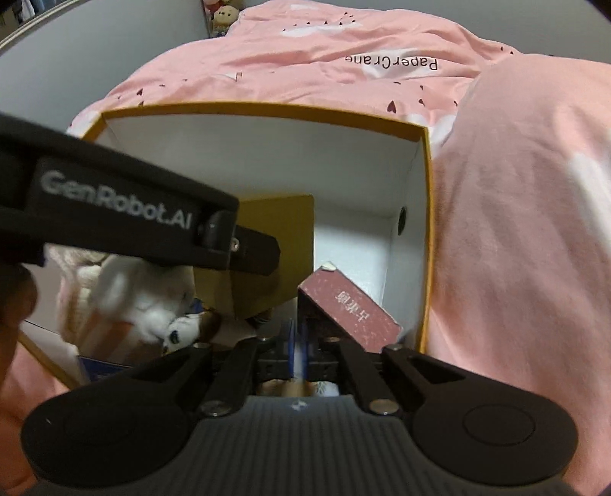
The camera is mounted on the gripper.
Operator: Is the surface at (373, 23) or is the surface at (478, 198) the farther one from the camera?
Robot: The surface at (373, 23).
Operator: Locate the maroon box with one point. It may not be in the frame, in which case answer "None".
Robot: (349, 311)
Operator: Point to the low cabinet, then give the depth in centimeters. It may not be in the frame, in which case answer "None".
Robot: None
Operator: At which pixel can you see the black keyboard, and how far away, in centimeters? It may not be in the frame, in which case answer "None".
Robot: None
